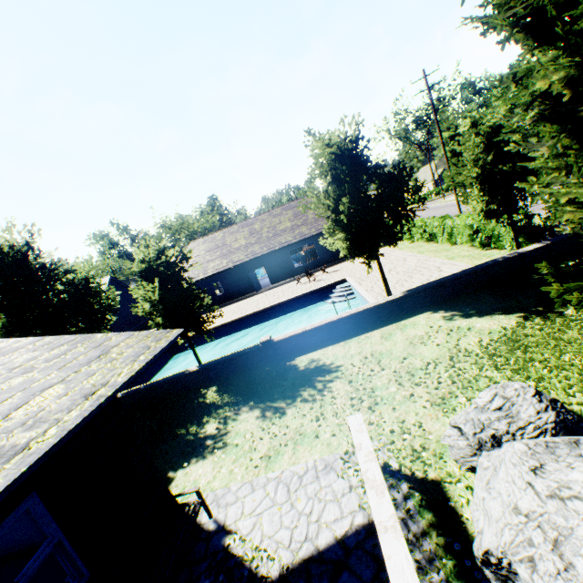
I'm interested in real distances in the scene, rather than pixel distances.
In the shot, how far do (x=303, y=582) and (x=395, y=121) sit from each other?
78311mm

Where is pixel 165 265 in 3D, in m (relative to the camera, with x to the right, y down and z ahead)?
(-5.32, -1.10, 12.30)

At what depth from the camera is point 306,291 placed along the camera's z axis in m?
22.4

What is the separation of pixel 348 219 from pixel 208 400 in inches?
343

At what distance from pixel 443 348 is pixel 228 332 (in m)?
17.1

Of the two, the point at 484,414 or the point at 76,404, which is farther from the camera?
the point at 484,414

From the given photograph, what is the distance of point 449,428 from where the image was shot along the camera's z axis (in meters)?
5.32

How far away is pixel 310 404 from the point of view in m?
8.10

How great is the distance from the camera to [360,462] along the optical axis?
433 centimetres

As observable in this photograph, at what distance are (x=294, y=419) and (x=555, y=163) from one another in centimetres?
857

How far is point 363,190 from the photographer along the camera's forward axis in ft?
40.4

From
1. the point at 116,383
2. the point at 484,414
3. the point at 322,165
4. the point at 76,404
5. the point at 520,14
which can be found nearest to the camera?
the point at 76,404

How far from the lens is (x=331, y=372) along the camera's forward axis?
369 inches

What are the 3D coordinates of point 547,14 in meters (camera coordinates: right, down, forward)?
(4.87, -5.28, 5.55)

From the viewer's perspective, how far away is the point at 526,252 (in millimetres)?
10922

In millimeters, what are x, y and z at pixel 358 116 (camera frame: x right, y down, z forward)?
(2473, -6476, 10766)

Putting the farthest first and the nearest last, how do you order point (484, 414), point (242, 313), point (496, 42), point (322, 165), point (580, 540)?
1. point (242, 313)
2. point (322, 165)
3. point (496, 42)
4. point (484, 414)
5. point (580, 540)

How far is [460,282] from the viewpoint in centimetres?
1121

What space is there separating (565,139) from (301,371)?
8.89 m

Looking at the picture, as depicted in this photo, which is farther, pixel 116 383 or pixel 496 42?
pixel 496 42

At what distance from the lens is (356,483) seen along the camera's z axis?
5.27 m

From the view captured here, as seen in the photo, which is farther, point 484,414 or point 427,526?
point 484,414

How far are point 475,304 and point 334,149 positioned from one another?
291 inches
